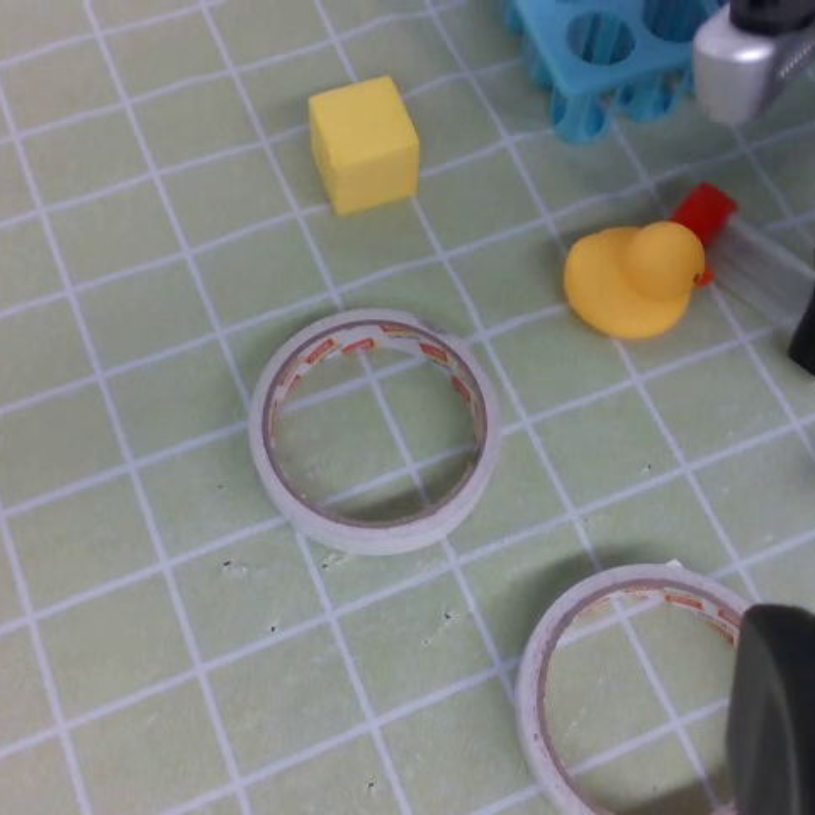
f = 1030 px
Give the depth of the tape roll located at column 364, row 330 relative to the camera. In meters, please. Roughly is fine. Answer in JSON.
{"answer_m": 0.41}
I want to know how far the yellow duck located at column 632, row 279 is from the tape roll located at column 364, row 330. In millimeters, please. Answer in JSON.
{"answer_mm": 107}
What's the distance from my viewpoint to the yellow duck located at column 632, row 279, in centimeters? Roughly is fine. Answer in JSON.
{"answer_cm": 41}
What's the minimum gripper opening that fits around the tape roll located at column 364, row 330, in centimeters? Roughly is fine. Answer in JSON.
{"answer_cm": 9}
